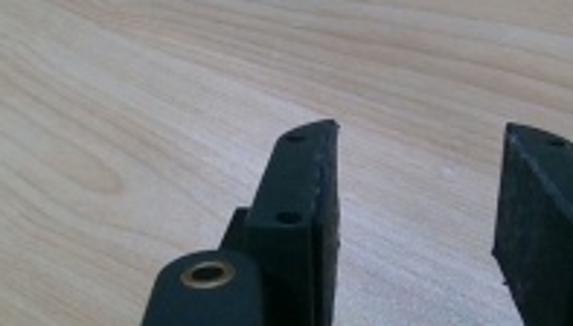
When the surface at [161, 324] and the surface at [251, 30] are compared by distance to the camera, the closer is the surface at [161, 324].
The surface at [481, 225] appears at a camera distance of 152mm.
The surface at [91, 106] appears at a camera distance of 194mm.
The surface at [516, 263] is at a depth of 94mm.
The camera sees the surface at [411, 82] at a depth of 185mm.
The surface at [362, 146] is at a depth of 172mm.
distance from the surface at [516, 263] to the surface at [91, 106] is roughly 139mm
